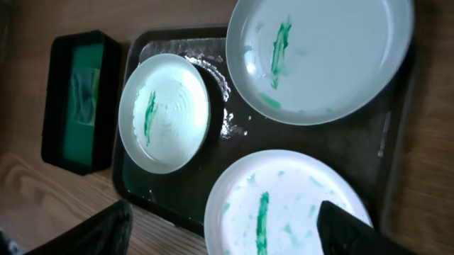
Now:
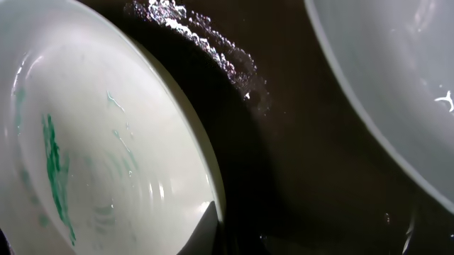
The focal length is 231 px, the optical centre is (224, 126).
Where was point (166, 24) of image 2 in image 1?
[202, 67]
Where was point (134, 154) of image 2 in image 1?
[185, 103]
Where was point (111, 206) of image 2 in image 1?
[171, 123]
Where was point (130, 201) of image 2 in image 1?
[179, 120]
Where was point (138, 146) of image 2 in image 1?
[187, 100]
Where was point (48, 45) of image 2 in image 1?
[164, 68]
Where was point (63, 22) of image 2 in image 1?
[173, 62]
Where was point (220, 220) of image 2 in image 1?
on the gripper
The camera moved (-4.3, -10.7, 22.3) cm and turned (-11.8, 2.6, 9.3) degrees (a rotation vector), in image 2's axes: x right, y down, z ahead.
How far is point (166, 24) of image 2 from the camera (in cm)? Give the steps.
Match in image 1: (202, 67)
Lens distortion: small
Corrected for the turn = (202, 67) rotated by (11.8, -2.6, -9.3) degrees = (175, 18)
Disparity in x = 175 - 166 = 9 px, too small to triangulate
Depth by eye ≈ 9.5 cm
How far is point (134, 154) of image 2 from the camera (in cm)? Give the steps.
Match in image 1: (185, 103)
Lens distortion: small
Corrected for the turn = (185, 103) rotated by (11.8, -2.6, -9.3) degrees = (165, 61)
Disparity in y = 61 - 154 = -93 px
Pixels from centre = 61 - 126 = -65 px
Depth = (focal length · move down - pixels from centre · move ahead) / disparity = (231 · (-10.7) - (-65) · 22.3) / (-93) = (-2471.7 - (-1449.5)) / (-93) = -1022.2 / (-93) = 11.0 cm
